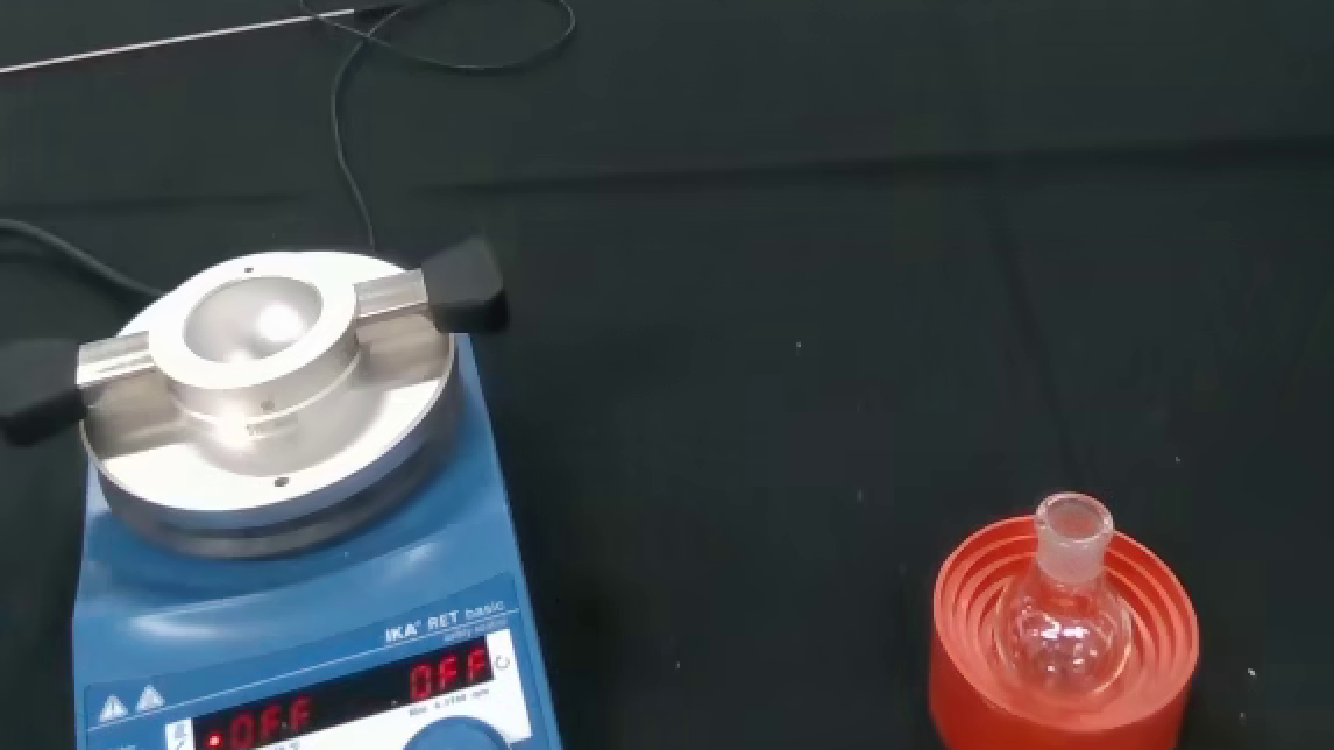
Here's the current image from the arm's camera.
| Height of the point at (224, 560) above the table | 2.3 inches |
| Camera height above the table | 19.5 inches |
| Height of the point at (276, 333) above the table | 4.1 inches |
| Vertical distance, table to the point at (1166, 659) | 1.8 inches |
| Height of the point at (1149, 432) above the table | 0.0 inches |
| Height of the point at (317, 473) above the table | 3.3 inches |
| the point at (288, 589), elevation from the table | 2.2 inches |
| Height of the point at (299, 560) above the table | 2.2 inches |
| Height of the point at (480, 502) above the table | 2.2 inches |
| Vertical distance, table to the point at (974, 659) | 1.7 inches |
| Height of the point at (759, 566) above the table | 0.0 inches |
